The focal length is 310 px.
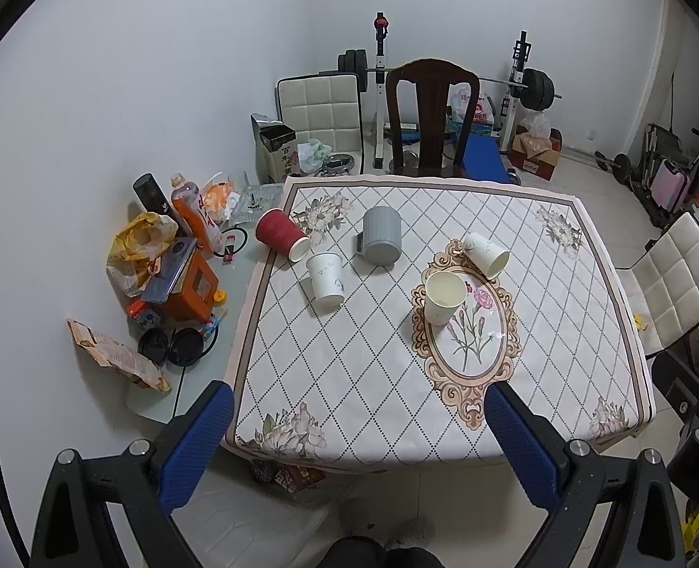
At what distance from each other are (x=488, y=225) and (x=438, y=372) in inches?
15.96

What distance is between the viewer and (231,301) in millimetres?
631

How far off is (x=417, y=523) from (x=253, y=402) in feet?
2.755

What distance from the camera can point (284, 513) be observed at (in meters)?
0.554

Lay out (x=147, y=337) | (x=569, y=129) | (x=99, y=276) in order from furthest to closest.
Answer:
1. (x=569, y=129)
2. (x=147, y=337)
3. (x=99, y=276)

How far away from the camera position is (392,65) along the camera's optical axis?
184.4 centimetres

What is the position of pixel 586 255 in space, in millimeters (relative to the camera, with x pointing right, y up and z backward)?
(626, 82, -620)

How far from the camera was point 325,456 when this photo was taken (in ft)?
1.431

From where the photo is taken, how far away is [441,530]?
31.89 inches

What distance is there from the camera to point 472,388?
0.476 meters

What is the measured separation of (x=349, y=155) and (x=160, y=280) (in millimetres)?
1157

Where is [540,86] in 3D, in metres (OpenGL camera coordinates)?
(1.288, 1.367, -1.435)

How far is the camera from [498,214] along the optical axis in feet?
2.337

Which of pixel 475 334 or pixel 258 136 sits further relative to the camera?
pixel 258 136

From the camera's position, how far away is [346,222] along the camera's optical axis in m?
0.730

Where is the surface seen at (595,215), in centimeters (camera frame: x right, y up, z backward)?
(186.2, 54.1, -170.1)

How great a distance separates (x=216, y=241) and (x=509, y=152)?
228.3cm

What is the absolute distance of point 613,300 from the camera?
53.7 centimetres

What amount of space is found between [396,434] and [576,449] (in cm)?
43.4

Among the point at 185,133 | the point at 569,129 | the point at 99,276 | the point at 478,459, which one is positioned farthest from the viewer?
the point at 569,129

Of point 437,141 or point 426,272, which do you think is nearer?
point 426,272

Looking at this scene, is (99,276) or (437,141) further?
(437,141)

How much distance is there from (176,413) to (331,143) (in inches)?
54.53
